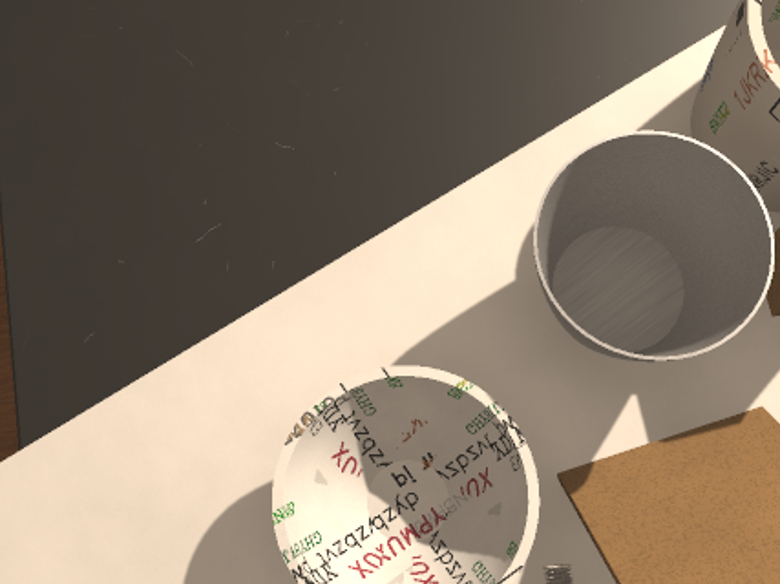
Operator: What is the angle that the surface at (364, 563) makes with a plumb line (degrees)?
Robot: 39°
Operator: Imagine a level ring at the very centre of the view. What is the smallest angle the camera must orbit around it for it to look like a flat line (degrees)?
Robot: 75°
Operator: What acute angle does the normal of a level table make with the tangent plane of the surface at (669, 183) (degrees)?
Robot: 13°
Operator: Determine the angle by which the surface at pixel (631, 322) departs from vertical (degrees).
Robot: 90°
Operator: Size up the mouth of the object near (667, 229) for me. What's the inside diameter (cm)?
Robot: 8.5 centimetres
